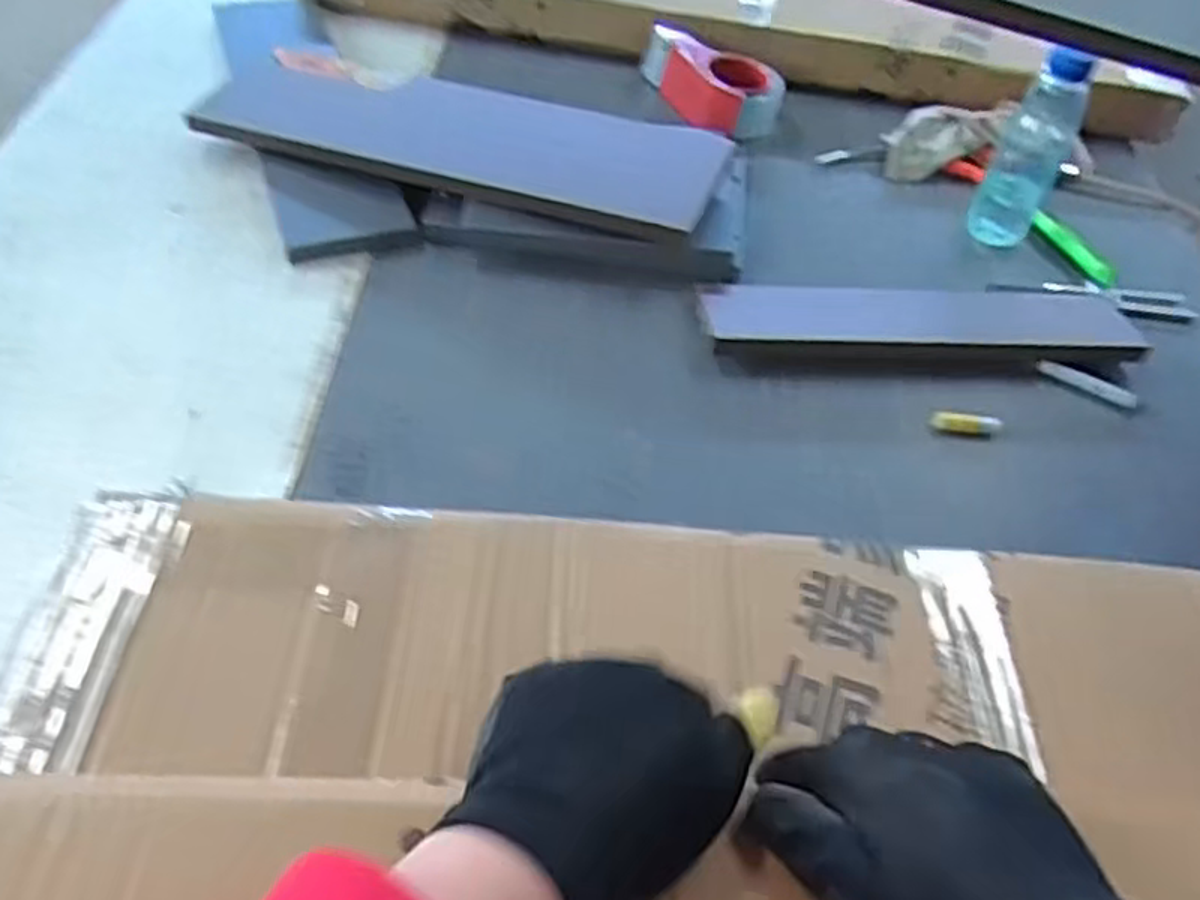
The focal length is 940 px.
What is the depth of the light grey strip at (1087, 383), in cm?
81.6
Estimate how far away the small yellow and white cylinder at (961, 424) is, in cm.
76.1
